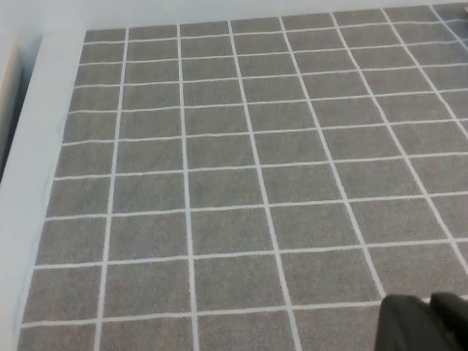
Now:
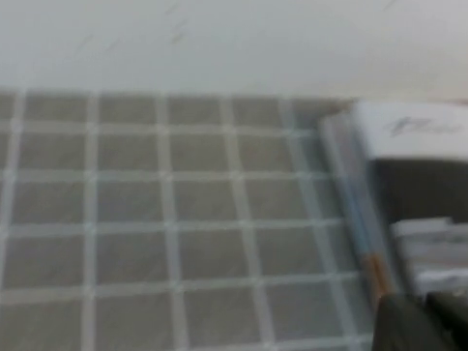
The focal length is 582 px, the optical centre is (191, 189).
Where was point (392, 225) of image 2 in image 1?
out of view
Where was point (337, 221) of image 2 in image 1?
out of view
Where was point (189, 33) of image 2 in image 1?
out of view
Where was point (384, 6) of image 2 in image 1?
out of view
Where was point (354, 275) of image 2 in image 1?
out of view
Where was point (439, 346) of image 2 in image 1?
on the gripper
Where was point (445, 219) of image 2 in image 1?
out of view
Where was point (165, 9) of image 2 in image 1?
out of view
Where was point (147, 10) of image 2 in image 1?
out of view
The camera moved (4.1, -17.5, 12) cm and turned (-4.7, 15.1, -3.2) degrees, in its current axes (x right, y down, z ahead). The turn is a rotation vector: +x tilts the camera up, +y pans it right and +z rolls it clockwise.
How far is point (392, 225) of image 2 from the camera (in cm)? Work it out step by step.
Same point in image 1: out of view, so can't triangulate
Depth by eye ≈ 37.5 cm
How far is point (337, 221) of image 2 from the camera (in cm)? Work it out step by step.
Same point in image 1: out of view, so can't triangulate
Depth by eye ≈ 41.5 cm
